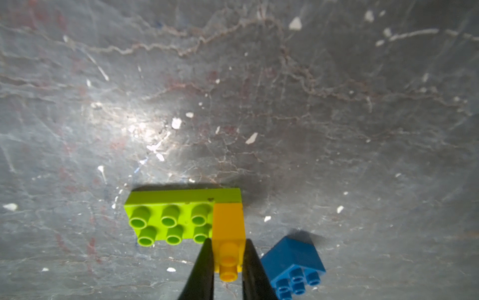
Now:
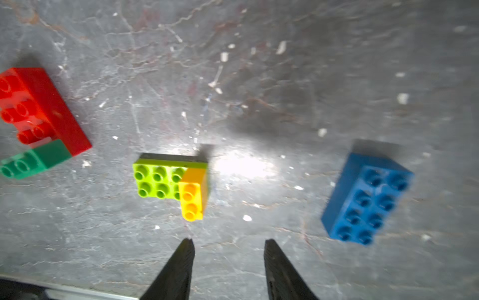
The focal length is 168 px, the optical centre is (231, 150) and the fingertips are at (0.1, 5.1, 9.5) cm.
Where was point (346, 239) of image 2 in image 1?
out of view
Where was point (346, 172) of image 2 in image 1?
[276, 250]
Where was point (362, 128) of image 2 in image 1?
[301, 222]
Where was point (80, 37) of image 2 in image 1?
out of view
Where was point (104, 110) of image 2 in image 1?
out of view
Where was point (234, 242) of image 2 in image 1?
[151, 285]
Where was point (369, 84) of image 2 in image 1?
[320, 193]
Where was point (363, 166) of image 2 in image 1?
[293, 264]
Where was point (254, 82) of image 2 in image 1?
[209, 162]
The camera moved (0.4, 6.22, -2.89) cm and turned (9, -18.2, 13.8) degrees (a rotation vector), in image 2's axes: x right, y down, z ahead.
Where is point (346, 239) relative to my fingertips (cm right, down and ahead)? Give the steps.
Same point in image 1: out of view, so can't triangulate
Depth by eye ≈ 13.1 cm
Right of the camera ≈ 9.0 cm
Down from the camera ≈ 6.5 cm
Offset = (right, down, depth) - fingertips = (9.0, 6.5, 13.1) - (0.1, 5.1, 9.5) = (8.9, 1.4, 3.6) cm
Between the fingers? no
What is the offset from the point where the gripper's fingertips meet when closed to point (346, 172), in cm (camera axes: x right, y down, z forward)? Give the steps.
Same point in image 1: (276, 250)
Lens distortion: small
Corrected for the turn = (276, 250) rotated by (-9, 18.2, -13.8) degrees = (388, 289)
Shift in y = 289 - 172 = 117 px
Pixels from centre = 289 - 150 = 139 px
Depth = (focal length · move down - pixels from centre · move ahead) / shift = (168 · 6.22 - 139 · (-2.89)) / 117 = (1044.96 - (-401.71)) / 117 = 1446.67 / 117 = 12.4 cm
Right of the camera = (x - centre x) · depth / focal length = (346 - 231) · 12.4 / 168 = 8.5 cm
Down from the camera = (y - centre y) · depth / focal length = (172 - 150) · 12.4 / 168 = 1.6 cm
Offset = (right, down, depth) - fingertips = (8.5, 1.6, 12.4) - (0.1, 5.1, 9.5) = (8.4, -3.5, 2.9) cm
Between the fingers? no
